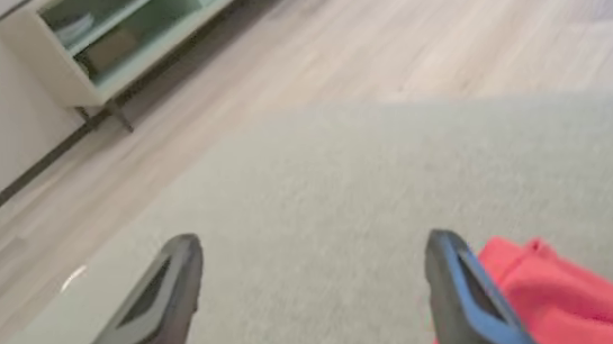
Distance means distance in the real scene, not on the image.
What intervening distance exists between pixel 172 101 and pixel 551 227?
1873mm

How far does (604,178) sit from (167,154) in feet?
4.92

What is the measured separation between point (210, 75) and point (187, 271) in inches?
78.75

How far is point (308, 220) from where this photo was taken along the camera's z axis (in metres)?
0.37

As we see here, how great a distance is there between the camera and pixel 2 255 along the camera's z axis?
5.483ft

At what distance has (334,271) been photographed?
1.019ft

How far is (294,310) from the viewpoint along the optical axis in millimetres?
301

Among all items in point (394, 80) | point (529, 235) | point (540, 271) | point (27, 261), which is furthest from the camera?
point (27, 261)

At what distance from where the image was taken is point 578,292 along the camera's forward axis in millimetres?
179

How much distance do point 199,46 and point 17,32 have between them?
75.5 centimetres

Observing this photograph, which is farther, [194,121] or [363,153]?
[194,121]

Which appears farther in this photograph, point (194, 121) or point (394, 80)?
point (194, 121)

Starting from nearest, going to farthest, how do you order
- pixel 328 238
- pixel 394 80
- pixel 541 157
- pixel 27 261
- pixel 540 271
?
pixel 540 271
pixel 541 157
pixel 328 238
pixel 394 80
pixel 27 261

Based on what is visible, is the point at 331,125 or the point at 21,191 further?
the point at 21,191

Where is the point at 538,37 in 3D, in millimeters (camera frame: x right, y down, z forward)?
(488, -283, 1180)

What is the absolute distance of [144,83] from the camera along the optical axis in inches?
92.65

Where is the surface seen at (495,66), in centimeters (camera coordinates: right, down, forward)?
(39.4, -21.9, 116.9)

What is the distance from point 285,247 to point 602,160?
0.620 feet

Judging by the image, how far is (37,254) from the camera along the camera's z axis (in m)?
1.55

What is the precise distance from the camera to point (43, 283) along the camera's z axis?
139.5cm

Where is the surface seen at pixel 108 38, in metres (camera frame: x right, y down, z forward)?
(-0.726, -0.487, 2.051)

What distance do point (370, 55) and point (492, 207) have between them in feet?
4.17

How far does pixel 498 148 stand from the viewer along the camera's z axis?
0.34 m
